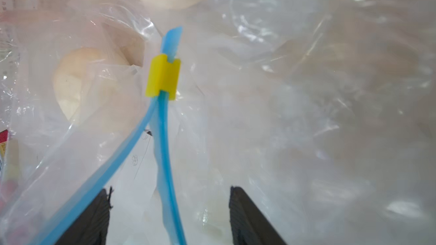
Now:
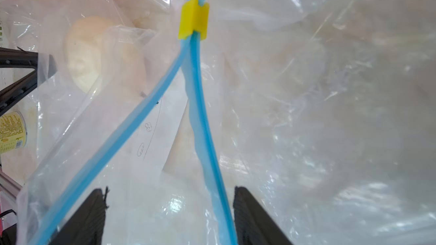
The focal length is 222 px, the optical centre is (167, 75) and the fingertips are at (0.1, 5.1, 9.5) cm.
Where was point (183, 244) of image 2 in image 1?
out of view
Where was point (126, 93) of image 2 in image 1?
[113, 124]
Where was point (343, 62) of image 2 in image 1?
[327, 95]
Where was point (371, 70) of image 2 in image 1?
[359, 104]
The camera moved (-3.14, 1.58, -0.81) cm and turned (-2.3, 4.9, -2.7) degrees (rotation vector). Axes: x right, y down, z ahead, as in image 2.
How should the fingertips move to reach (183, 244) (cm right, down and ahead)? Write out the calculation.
In image 1: out of view, so can't triangulate
Depth: about 23.0 cm
Right of the camera: about 1.7 cm
Down from the camera: about 16.4 cm
Offset = (right, down, depth) - fingertips = (1.7, 16.4, 23.0) - (0.1, 5.1, 9.5) = (1.6, 11.3, 13.5) cm
Between the fingers? no
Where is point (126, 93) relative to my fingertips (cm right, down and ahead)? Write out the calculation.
In image 1: (113, 124)
Lens distortion: small
Without the rotation = (113, 124) rotated by (2.3, -4.9, 2.7) degrees = (91, 113)
Shift in x = 91 - 126 = -35 px
Pixels from centre = 91 - 167 = -76 px
Depth = (focal length * move right - pixels from centre * move ahead) / shift = (222 * (-3.14) - (-76) * (-0.81)) / (-35) = (-697.08 - 61.56) / (-35) = -758.64 / (-35) = 21.7 cm
Right of the camera: about -3.9 cm
Down from the camera: about 1.6 cm
Offset = (right, down, depth) - fingertips = (-3.9, 1.6, 21.7) - (0.1, 5.1, 9.5) = (-4.0, -3.5, 12.2) cm
Between the fingers? no
